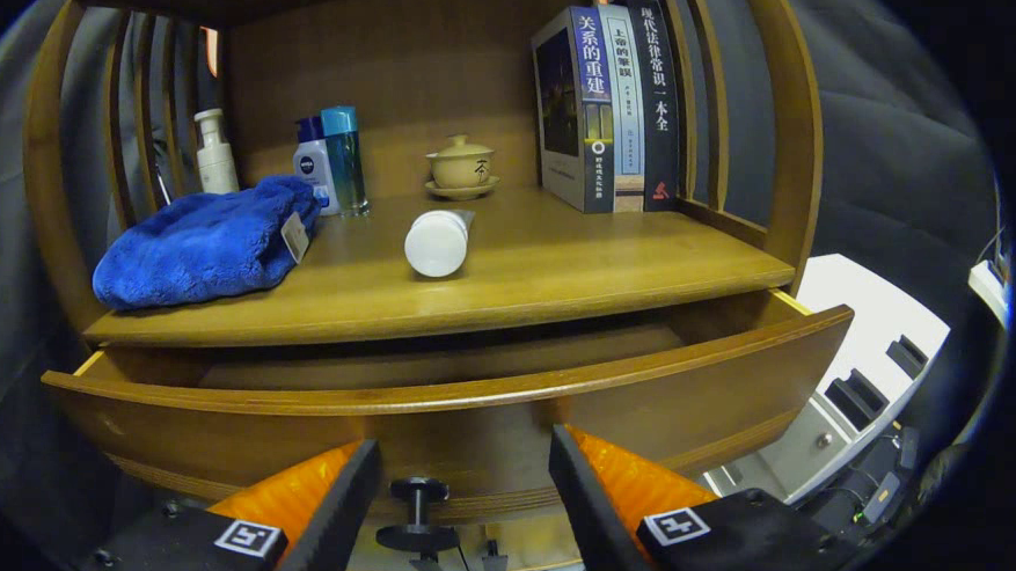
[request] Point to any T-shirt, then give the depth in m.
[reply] The camera can't see the T-shirt from here.
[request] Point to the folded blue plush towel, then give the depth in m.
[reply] (206, 247), 0.221 m
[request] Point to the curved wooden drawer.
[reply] (448, 414)
